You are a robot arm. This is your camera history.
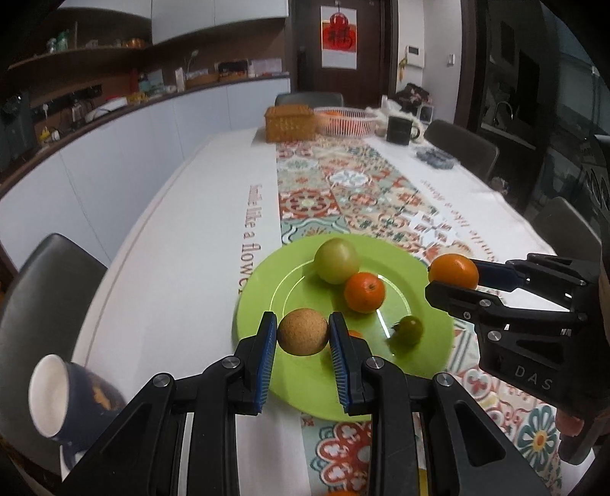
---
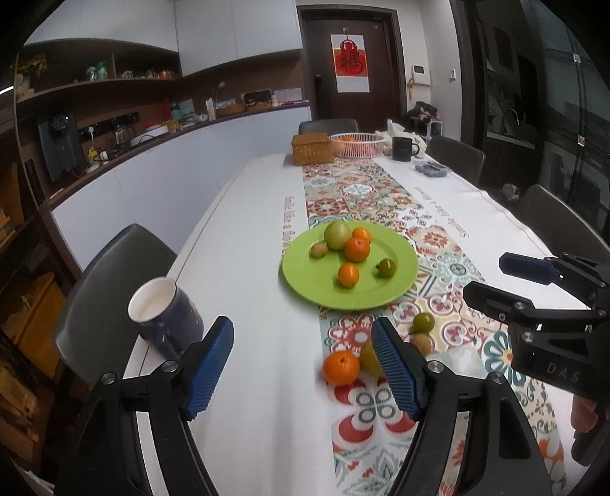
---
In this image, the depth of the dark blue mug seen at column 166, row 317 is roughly 236 mm.
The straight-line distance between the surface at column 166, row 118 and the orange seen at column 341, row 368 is 2431 mm.
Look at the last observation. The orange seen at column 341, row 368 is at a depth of 217 mm.
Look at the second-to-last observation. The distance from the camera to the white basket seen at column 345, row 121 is 674 mm.
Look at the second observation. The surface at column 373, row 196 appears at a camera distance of 592 mm.
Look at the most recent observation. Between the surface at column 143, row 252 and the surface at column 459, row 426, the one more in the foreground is the surface at column 459, row 426.
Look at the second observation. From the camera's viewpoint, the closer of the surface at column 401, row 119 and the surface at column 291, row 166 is the surface at column 291, row 166.
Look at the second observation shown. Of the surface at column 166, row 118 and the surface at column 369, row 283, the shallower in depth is the surface at column 369, row 283.
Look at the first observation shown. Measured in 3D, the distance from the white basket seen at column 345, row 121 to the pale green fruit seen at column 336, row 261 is 646 mm.
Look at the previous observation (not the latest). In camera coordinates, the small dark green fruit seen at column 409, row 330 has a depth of 192 mm.
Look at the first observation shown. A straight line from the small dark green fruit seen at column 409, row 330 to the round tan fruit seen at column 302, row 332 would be 135 mm long.
